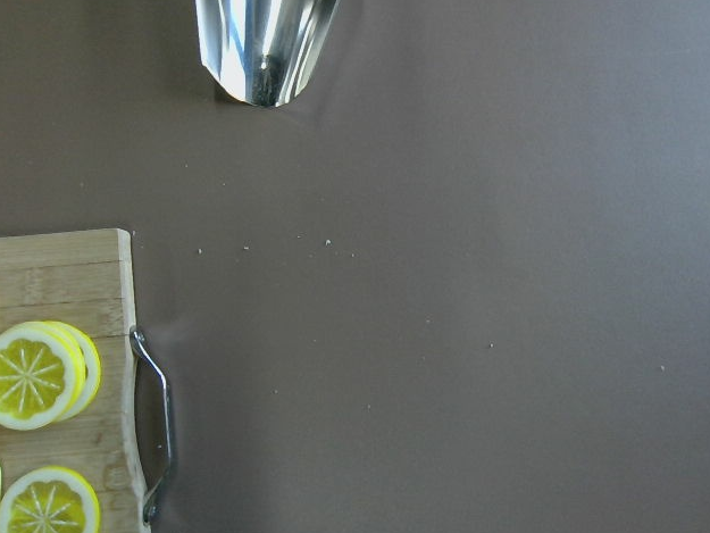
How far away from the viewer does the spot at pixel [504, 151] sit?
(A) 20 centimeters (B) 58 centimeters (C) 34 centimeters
C
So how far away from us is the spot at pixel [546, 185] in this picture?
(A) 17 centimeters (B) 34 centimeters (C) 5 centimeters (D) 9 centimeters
B
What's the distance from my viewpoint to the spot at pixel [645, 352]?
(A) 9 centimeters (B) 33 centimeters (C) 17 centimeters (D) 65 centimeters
B
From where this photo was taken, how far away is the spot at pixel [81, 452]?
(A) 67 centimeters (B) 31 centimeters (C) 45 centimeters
B
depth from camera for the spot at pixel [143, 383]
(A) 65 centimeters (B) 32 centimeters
B
